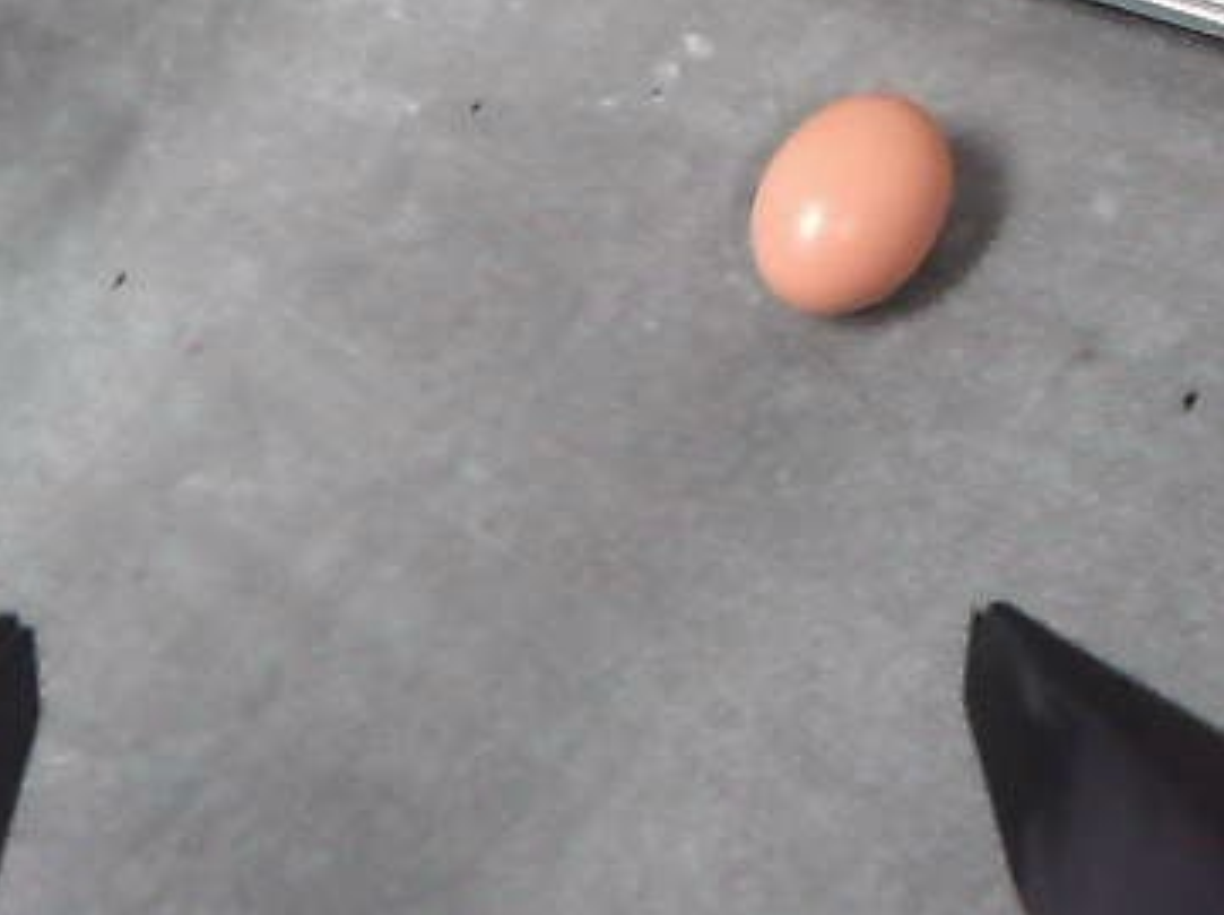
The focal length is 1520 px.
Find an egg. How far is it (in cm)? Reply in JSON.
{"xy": [849, 201], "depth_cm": 35.6}
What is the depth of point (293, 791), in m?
0.361
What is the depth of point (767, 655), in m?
0.340
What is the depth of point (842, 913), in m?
0.307
